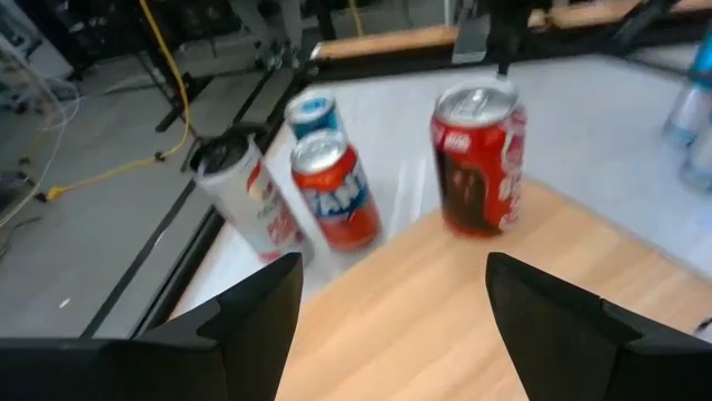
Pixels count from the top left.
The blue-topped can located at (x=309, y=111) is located 27 cm from the end effector's fingertips.
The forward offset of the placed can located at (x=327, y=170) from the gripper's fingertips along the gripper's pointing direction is 20 cm.
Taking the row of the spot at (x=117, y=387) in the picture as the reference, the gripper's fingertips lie above it.
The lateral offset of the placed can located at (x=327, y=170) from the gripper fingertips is 4 cm to the left.
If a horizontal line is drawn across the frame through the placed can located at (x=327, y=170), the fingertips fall below it.
